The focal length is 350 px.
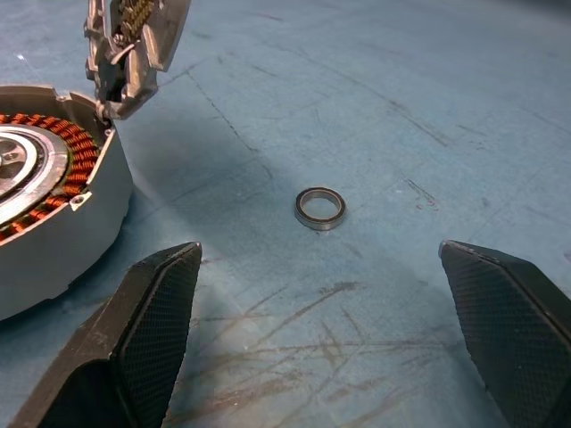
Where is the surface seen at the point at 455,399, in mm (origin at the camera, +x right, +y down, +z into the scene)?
(48, 51, 97)

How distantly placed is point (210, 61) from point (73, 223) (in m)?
0.169

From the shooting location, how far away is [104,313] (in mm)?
63

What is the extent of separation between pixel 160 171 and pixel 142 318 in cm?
10.6

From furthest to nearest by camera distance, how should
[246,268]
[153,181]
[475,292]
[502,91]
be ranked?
[502,91]
[153,181]
[246,268]
[475,292]

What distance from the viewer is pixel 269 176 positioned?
15.8 centimetres

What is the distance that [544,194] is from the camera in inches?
6.16

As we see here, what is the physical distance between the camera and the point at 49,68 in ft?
0.727

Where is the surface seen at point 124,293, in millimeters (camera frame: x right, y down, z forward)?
(-30, 15, 67)

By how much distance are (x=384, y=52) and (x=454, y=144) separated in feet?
0.368

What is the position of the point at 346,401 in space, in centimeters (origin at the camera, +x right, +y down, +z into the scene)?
(1.8, 5.1, 9.6)

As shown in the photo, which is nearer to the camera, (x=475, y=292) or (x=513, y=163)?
(x=475, y=292)

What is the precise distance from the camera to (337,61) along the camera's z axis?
0.793ft

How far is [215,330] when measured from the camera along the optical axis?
10.9 cm

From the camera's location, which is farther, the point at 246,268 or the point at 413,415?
the point at 246,268

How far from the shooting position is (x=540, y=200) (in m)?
0.154

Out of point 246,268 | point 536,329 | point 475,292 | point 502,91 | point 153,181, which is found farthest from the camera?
point 502,91

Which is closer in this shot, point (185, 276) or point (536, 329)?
point (536, 329)

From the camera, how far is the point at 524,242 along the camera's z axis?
0.137 metres

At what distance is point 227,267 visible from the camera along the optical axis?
0.408 ft

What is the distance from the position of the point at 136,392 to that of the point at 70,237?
6.0cm

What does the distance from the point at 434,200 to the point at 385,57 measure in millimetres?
144

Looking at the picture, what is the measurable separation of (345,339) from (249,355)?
1.17 inches
